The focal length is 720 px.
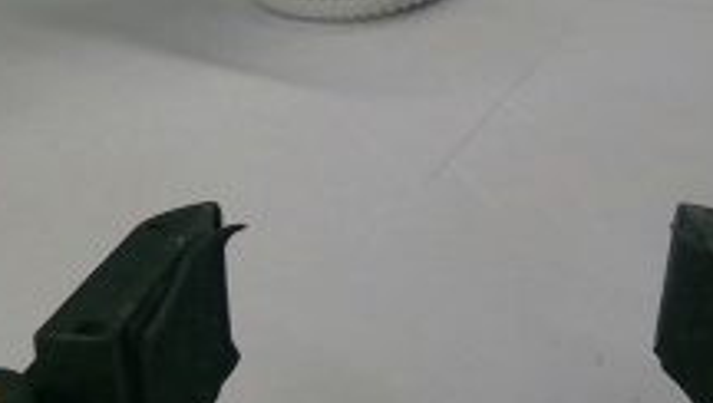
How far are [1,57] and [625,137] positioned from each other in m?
0.32

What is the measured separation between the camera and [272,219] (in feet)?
0.76

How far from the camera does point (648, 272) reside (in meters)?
0.18

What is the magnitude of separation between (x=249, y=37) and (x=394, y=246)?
0.17 m

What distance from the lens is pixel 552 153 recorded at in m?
0.23

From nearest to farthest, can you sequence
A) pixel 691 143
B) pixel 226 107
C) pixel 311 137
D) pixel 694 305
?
pixel 694 305
pixel 691 143
pixel 311 137
pixel 226 107

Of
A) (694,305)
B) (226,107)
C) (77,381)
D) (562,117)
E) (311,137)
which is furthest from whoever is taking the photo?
(226,107)

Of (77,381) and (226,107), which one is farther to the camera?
(226,107)

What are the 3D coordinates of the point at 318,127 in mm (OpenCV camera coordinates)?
(-14, -27, 269)

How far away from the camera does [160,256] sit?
0.08 m

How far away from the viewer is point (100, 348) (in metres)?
0.07

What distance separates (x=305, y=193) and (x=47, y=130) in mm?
138

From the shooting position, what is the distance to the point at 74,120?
0.32 m

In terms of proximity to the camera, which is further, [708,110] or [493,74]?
[493,74]

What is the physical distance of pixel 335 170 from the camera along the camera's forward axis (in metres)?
0.25

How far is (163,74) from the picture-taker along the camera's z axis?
330 millimetres

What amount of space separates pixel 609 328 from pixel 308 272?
85 millimetres

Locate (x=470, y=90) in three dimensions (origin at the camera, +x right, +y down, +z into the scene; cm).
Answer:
(4.2, -4.1, 26.6)

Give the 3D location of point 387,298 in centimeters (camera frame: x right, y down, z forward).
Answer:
(0.9, 2.7, 19.6)

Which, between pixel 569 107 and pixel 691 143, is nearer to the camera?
pixel 691 143

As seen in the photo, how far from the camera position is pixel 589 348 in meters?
0.17

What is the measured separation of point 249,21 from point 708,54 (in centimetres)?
20.7

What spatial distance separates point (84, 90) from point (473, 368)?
0.24 meters
